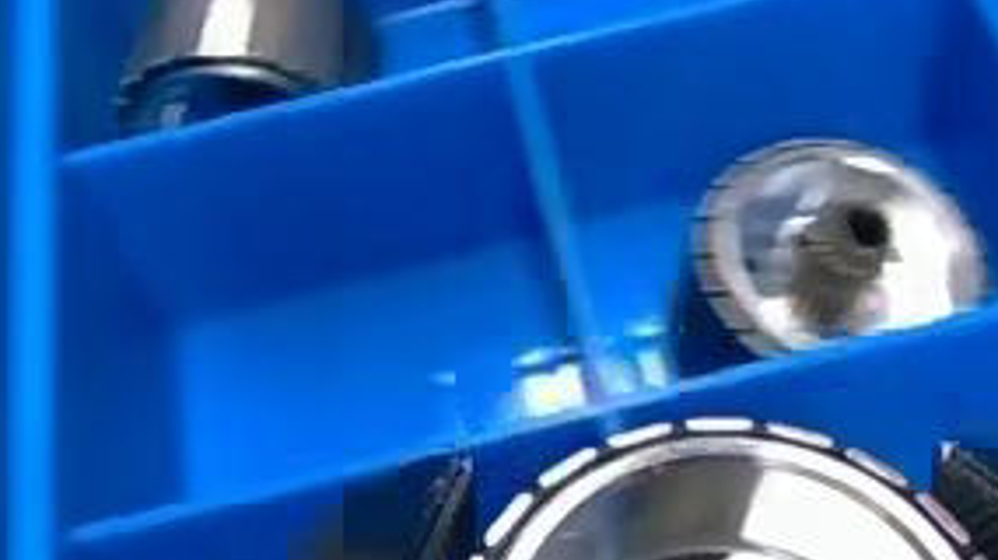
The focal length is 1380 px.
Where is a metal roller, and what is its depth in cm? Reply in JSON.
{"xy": [253, 29], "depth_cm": 16.4}
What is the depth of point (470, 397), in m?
0.17
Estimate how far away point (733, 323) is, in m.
0.15
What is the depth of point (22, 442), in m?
0.13
